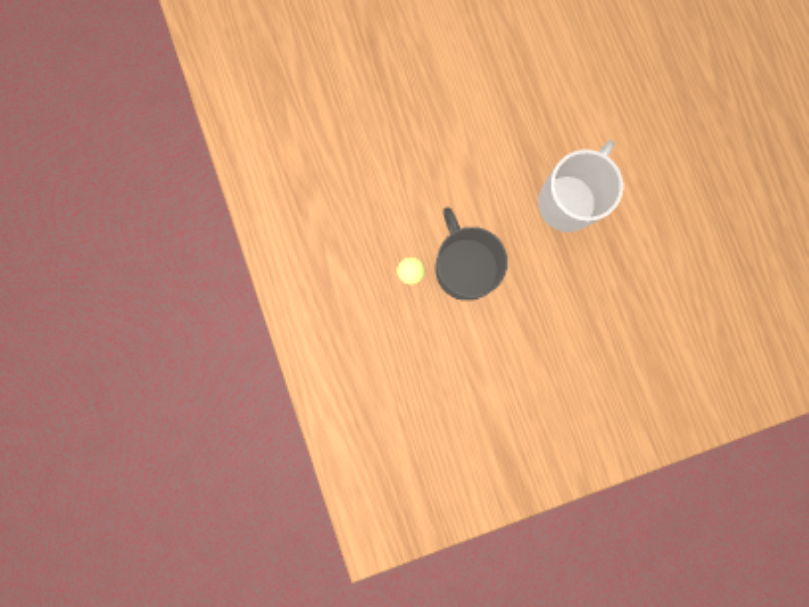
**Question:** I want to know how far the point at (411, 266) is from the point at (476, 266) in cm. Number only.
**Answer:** 10.5

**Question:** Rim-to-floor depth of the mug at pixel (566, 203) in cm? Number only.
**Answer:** 12.3

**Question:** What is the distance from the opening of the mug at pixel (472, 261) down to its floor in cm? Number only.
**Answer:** 9.8

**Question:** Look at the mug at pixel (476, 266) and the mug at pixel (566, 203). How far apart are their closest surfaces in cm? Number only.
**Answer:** 8.7

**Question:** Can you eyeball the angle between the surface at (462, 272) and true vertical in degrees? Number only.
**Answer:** 90

